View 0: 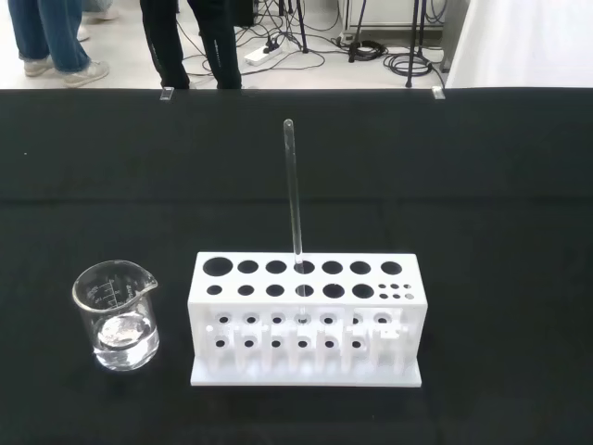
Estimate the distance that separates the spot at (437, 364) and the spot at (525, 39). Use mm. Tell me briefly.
It's about 1330 mm.
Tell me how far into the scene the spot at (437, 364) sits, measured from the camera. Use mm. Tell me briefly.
The camera is 590 mm from the spot at (437, 364).
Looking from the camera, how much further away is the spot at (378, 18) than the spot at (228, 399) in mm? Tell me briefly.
Roughly 2445 mm.
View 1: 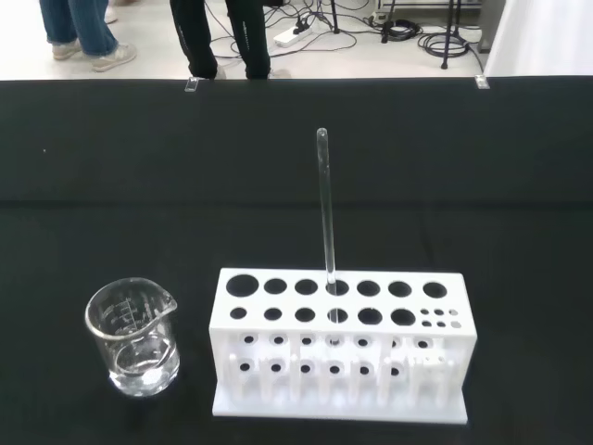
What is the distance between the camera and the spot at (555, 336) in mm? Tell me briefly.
Estimated at 582 mm.
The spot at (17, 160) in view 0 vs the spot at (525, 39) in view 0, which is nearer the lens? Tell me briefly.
The spot at (17, 160) in view 0 is closer to the camera.
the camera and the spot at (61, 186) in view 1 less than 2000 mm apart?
yep
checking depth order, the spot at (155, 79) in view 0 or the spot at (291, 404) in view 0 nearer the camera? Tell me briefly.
Looks like the spot at (291, 404) in view 0.
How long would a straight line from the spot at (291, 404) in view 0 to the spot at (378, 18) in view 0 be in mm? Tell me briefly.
Close to 2787 mm.
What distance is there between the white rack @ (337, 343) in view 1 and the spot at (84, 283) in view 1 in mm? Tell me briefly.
Roughly 317 mm.
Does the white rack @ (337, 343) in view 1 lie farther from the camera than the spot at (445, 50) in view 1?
nope
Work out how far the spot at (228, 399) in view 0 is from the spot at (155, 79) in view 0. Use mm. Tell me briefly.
2404 mm or so.
